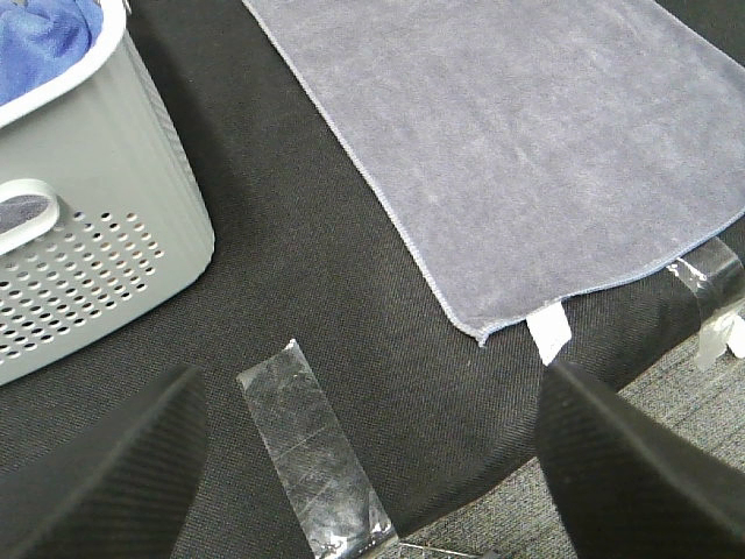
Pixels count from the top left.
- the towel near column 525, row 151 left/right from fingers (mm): 123 to the right
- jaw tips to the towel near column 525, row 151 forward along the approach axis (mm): 335
